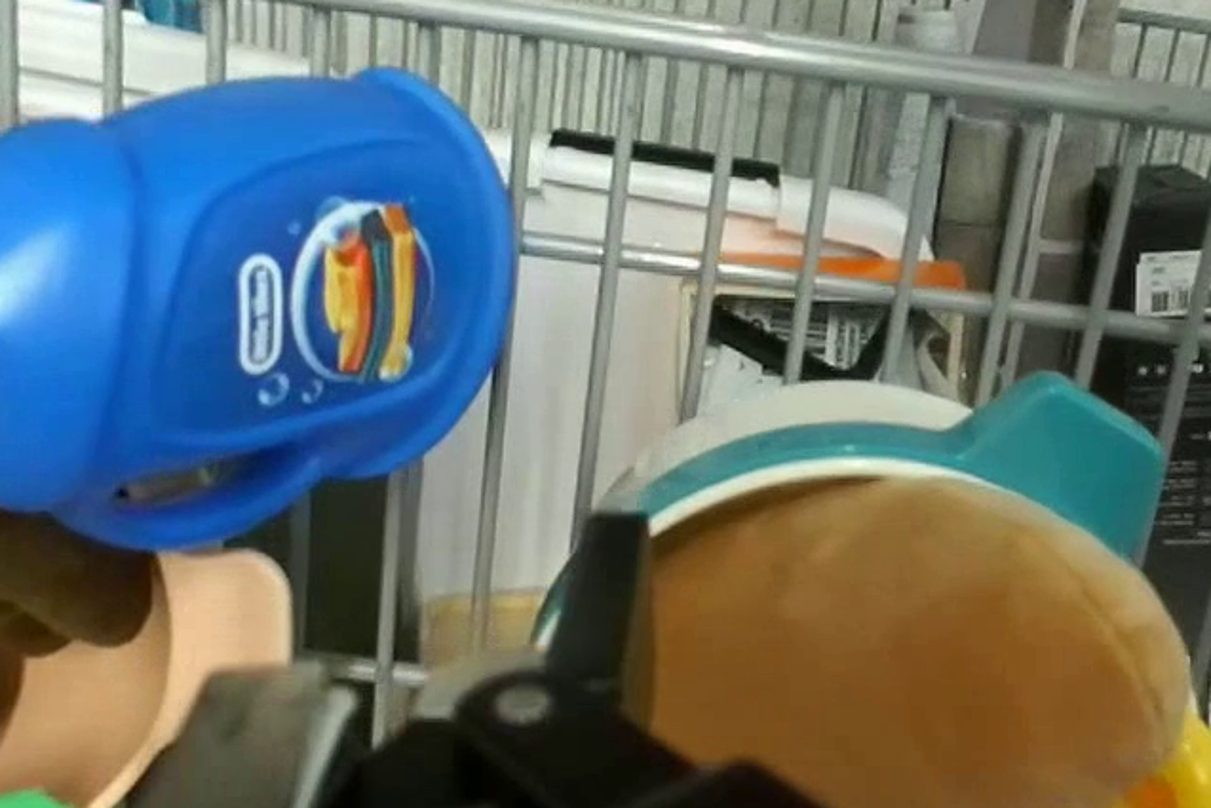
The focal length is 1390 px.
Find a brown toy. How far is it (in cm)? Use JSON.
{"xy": [919, 651], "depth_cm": 20.5}
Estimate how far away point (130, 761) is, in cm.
25.6
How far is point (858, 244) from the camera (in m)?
0.698
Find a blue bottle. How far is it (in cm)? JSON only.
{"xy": [175, 308], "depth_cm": 19.7}
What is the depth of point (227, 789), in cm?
10.1
